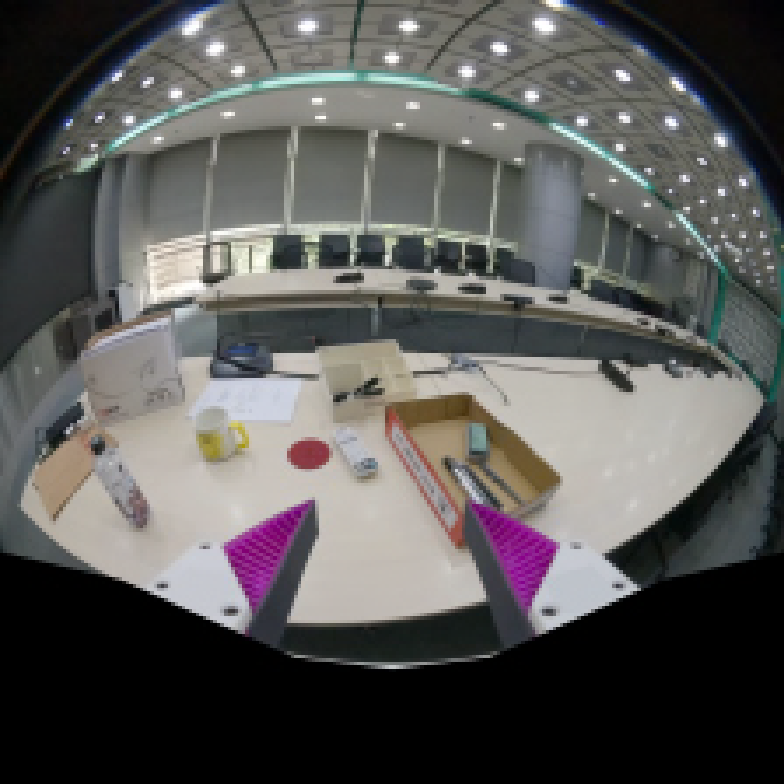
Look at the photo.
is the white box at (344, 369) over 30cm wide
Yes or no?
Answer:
No
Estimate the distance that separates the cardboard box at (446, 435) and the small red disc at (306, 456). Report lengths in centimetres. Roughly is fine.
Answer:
About 32cm
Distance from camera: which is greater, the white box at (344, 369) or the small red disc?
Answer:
The white box
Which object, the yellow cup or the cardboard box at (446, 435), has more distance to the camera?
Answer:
The cardboard box
